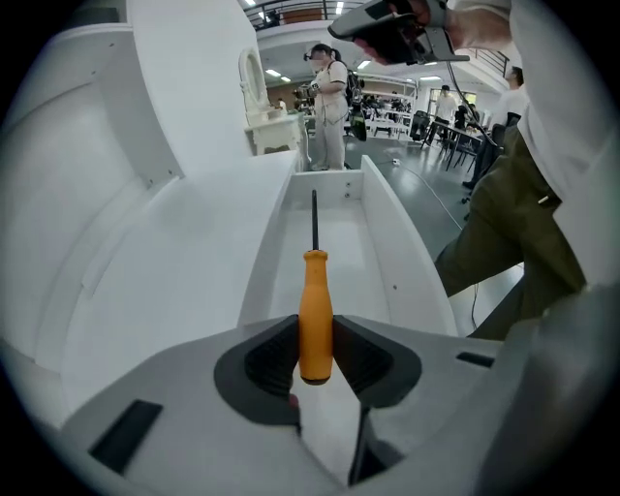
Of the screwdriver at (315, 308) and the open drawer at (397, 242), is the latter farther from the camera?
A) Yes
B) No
A
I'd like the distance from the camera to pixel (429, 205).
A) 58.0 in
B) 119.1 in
A
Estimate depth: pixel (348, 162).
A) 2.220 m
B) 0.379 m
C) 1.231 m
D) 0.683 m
A
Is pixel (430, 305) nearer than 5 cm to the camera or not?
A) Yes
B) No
B
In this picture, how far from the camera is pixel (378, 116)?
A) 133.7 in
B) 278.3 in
A
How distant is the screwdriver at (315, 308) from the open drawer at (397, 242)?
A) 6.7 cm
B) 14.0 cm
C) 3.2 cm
B
